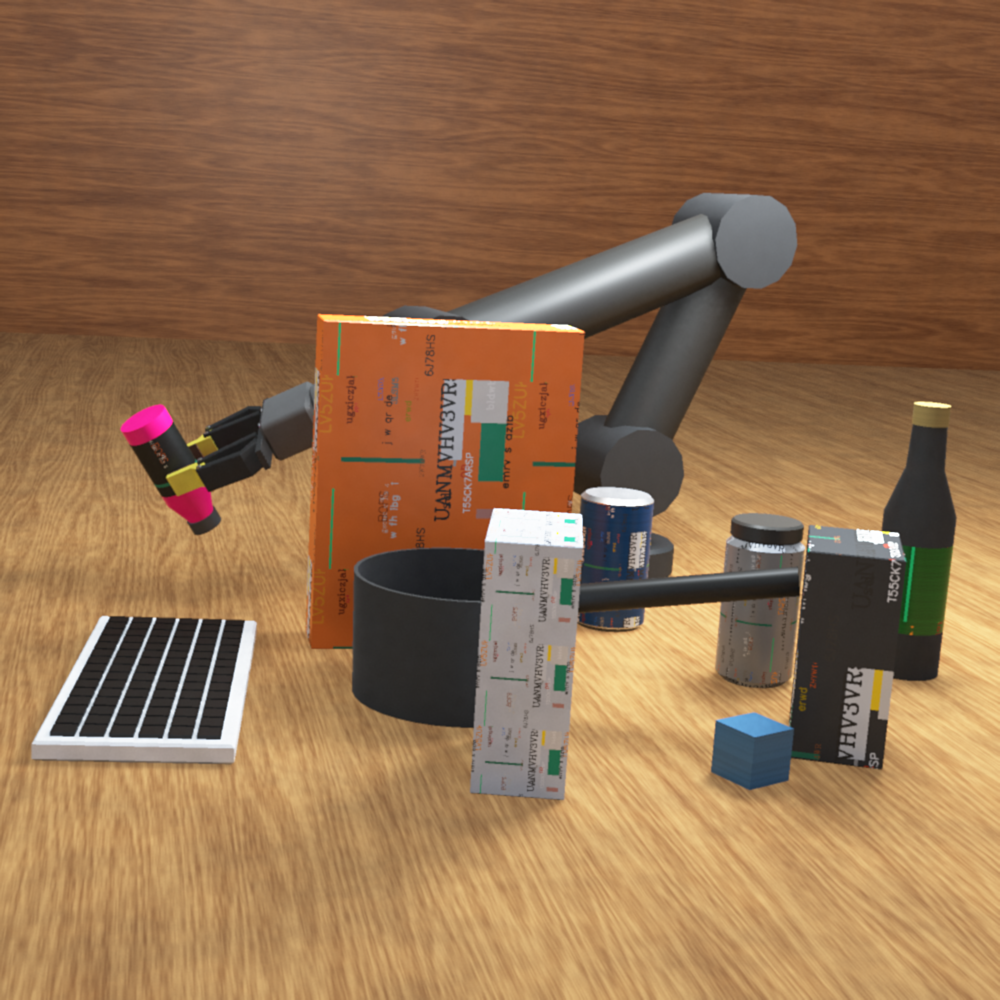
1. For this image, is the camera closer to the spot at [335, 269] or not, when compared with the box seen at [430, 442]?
no
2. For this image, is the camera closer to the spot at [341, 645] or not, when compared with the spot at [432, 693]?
no
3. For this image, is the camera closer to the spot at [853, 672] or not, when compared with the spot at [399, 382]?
yes
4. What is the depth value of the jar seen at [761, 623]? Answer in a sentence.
The jar seen at [761, 623] appears at a camera distance of 1.24 m.
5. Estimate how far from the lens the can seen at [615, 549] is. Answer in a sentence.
The can seen at [615, 549] is at a depth of 1.37 m.
